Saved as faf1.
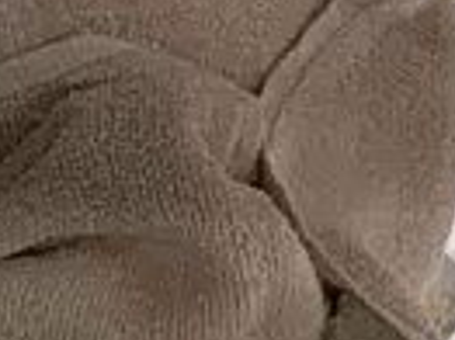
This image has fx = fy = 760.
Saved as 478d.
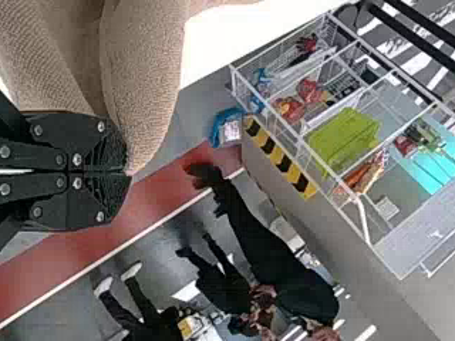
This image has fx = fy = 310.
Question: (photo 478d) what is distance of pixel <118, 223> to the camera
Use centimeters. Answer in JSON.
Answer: {"estimate_cm": 252.8}

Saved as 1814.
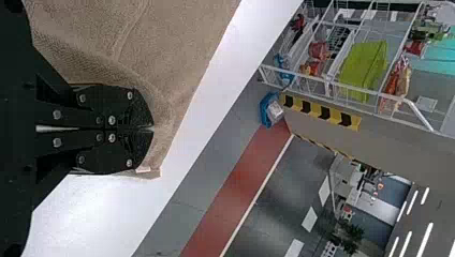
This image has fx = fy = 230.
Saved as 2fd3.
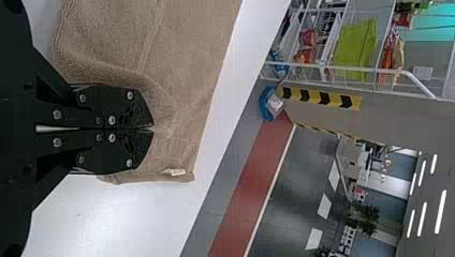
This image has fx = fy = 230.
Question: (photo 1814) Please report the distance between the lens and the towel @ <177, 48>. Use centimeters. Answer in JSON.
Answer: {"estimate_cm": 32.3}

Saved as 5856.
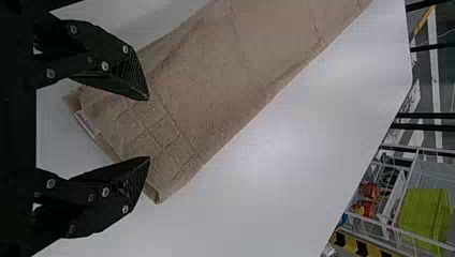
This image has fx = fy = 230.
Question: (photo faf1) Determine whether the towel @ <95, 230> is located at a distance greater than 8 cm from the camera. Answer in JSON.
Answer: {"estimate": true}

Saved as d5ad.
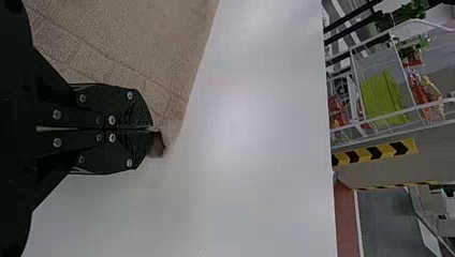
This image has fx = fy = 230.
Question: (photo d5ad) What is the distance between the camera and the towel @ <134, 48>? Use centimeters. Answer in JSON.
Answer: {"estimate_cm": 24.3}

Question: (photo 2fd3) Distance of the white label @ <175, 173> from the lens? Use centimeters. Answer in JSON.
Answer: {"estimate_cm": 35.5}

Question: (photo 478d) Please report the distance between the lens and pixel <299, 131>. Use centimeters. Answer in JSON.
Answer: {"estimate_cm": 210.0}

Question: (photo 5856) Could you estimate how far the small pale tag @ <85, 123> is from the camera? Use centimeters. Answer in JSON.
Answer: {"estimate_cm": 22.3}

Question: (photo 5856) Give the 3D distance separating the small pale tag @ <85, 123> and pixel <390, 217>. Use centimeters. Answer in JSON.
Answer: {"estimate_cm": 225.6}

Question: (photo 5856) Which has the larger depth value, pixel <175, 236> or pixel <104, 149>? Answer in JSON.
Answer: {"estimate": "pixel <175, 236>"}

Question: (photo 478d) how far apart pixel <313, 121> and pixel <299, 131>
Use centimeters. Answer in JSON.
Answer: {"estimate_cm": 12.2}

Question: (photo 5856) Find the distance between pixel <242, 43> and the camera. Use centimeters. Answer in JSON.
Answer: {"estimate_cm": 33.5}

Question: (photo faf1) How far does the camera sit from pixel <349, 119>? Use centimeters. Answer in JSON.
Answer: {"estimate_cm": 26.8}

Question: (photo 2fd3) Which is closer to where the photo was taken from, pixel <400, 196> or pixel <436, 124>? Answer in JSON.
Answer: {"estimate": "pixel <436, 124>"}

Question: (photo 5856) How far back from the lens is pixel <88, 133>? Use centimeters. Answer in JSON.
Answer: {"estimate_cm": 22.7}

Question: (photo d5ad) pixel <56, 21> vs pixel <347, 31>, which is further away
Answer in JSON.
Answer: {"estimate": "pixel <347, 31>"}

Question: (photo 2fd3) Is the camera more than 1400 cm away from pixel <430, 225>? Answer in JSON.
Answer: {"estimate": false}

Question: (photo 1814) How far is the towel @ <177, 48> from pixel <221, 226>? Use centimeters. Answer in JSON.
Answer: {"estimate_cm": 245.5}

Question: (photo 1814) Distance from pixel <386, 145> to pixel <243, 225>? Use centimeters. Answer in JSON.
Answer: {"estimate_cm": 185.4}

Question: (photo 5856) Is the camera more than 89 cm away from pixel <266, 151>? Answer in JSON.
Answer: {"estimate": false}

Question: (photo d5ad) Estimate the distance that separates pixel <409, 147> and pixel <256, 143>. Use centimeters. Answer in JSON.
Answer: {"estimate_cm": 210.1}

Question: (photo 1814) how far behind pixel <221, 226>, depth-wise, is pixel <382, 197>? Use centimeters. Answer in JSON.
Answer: {"estimate_cm": 836.5}

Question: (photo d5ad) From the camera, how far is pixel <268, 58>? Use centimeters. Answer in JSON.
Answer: {"estimate_cm": 45.4}

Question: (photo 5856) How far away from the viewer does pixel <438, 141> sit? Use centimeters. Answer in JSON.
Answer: {"estimate_cm": 537.8}

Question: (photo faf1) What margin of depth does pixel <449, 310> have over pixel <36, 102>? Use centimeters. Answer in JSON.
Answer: {"estimate_cm": 18.3}

